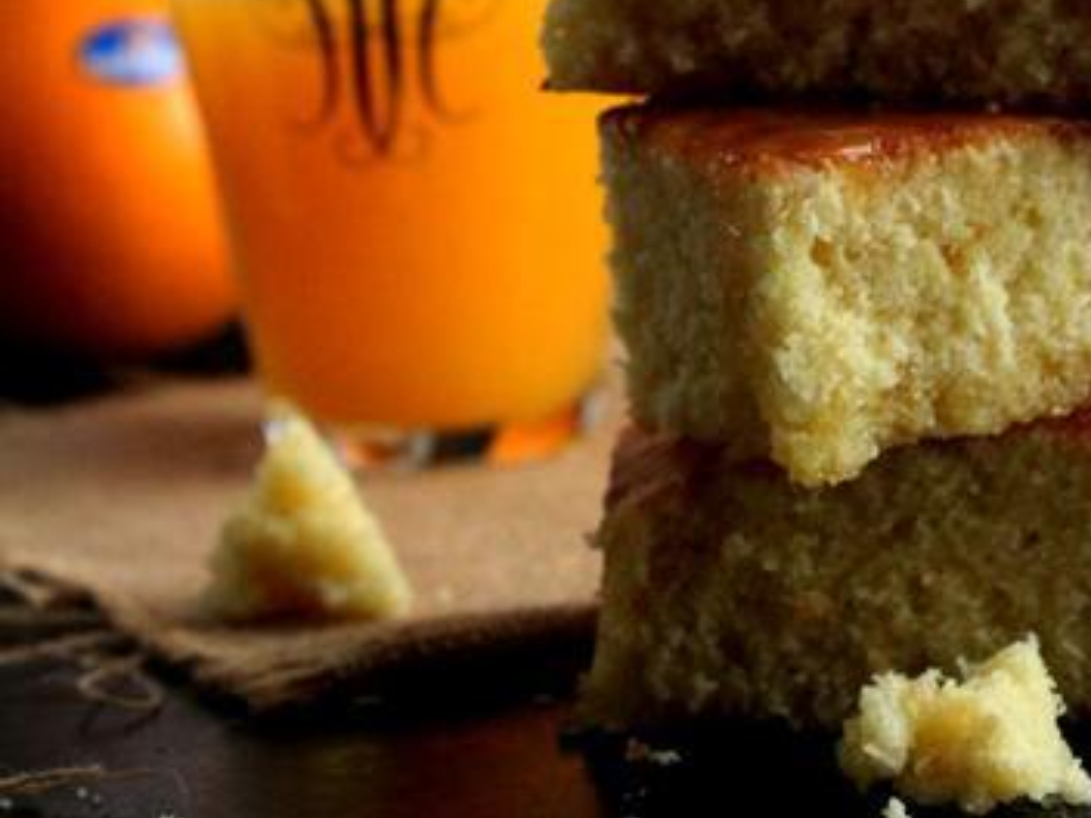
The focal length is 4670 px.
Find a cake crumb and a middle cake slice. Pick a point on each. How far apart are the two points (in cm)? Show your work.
Cake crumb: at (968, 735), depth ≈ 45.1 cm
Middle cake slice: at (974, 268), depth ≈ 46.1 cm
Gap in the image plane ≈ 4.4 cm
Depth gap = 46.1 − 45.1 = 1.0 cm
Distance = √(gap in the image plane² + depth gap²) = √(4.4² + 1.0²) = 4.5 cm
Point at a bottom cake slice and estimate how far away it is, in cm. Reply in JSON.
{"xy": [993, 562], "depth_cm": 47.5}
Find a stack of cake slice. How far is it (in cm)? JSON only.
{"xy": [965, 246], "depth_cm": 46.1}
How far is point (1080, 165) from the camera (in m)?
0.465
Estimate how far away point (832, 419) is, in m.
0.453
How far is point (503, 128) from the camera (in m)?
0.602
